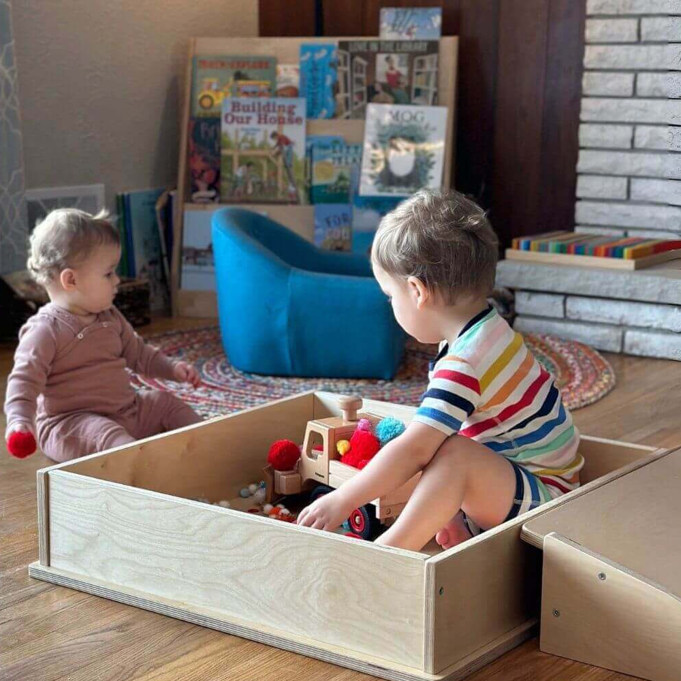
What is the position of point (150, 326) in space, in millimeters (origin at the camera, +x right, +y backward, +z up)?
(-678, -4331, 49)

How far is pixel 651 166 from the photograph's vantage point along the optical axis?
14.3 ft

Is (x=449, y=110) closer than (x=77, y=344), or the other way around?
(x=77, y=344)

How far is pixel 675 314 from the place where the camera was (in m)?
3.89

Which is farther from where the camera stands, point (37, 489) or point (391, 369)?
point (391, 369)

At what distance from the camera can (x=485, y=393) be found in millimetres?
1902

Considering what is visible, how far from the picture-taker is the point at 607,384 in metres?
3.50

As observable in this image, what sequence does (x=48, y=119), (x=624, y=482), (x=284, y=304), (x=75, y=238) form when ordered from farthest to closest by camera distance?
(x=48, y=119), (x=284, y=304), (x=75, y=238), (x=624, y=482)

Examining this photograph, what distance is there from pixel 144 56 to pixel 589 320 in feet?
6.29

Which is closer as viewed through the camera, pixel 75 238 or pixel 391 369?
pixel 75 238

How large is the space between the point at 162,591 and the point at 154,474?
35 centimetres

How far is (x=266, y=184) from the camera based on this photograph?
4517 millimetres

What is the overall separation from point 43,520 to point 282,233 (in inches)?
78.1

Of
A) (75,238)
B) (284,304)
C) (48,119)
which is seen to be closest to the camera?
(75,238)

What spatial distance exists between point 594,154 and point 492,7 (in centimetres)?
68

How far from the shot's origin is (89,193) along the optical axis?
172 inches

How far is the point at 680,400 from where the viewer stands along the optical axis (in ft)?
11.0

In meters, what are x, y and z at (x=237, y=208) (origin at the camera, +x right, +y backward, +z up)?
(-0.32, -3.78, 0.41)

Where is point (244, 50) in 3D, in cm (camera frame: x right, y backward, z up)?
(-36, -458, 108)

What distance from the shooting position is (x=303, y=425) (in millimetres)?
2547

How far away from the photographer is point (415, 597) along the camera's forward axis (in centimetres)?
162

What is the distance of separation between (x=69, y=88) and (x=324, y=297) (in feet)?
4.73

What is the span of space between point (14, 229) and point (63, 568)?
2211 millimetres
